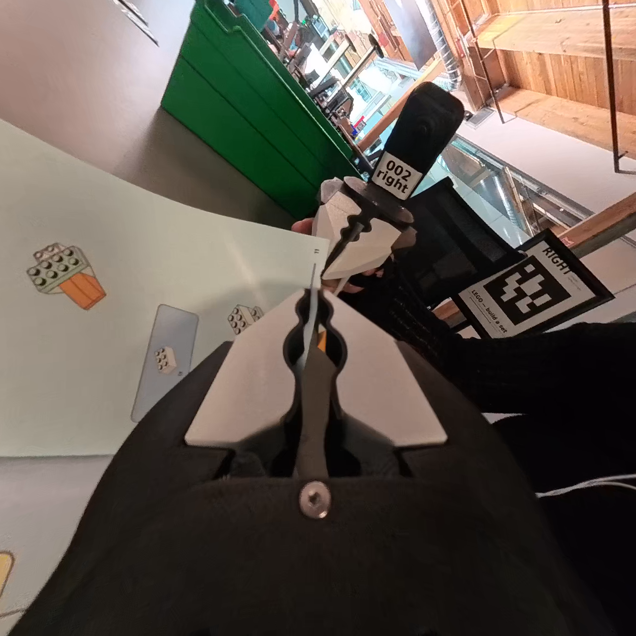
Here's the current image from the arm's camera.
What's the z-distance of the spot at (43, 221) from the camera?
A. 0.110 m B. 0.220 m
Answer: A.
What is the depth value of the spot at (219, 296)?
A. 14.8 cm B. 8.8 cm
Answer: A.
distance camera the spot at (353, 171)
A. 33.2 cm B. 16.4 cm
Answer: A.
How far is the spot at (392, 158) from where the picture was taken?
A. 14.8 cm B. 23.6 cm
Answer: B.
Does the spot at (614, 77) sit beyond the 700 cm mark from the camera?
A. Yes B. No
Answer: B.
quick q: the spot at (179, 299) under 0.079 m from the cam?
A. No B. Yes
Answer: A.
